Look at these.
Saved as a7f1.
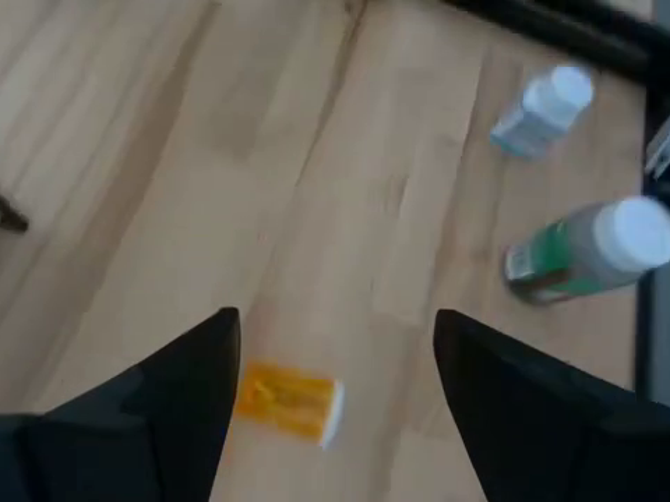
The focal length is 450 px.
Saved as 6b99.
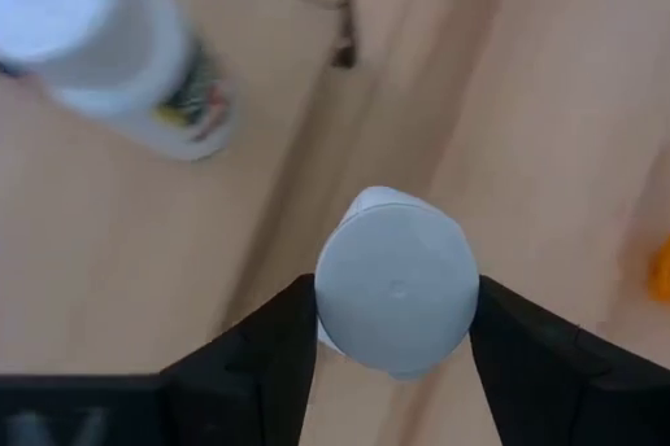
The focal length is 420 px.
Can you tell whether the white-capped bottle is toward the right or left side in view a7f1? right
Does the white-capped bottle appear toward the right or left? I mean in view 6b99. left
